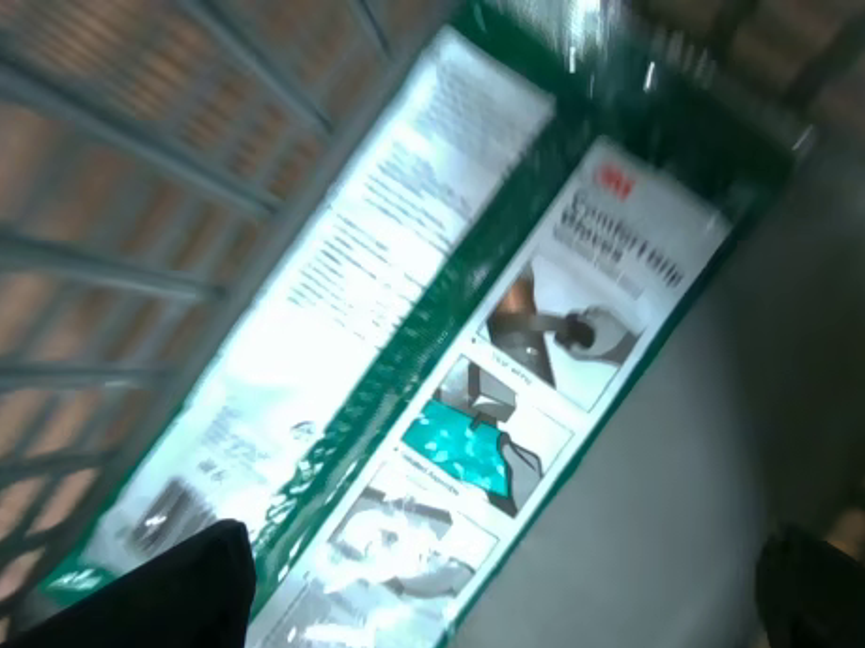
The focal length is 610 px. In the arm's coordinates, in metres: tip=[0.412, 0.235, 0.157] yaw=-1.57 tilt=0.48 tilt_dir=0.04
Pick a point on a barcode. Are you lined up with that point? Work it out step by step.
Barcode: at (181, 515)
Where the gripper would land: (505, 441)
Offset right in the picture ≈ -0.118 m
Offset up in the picture ≈ -0.029 m
Picture right, in the arm's axes = (cos(yaw), sin(yaw)) = (cos(-1.57), sin(-1.57)) = (0.001, -1.000)
Picture up, in the arm's axes = (-sin(yaw), cos(yaw)) = (1.000, 0.001)
Move = offset right × picture right + offset up × picture up = -0.118 × (0.001, -1.000) + (-0.029) × (1.000, 0.001) = (-0.029, 0.118) m
Goal = tip + move = (0.412, 0.235) + (-0.029, 0.118) = (0.383, 0.353) m
Length of the move = √((-0.029)² + 0.118²) = 0.122 m
Lined up (within 0.02 m)? 0.122 ≥ 0.02, so no
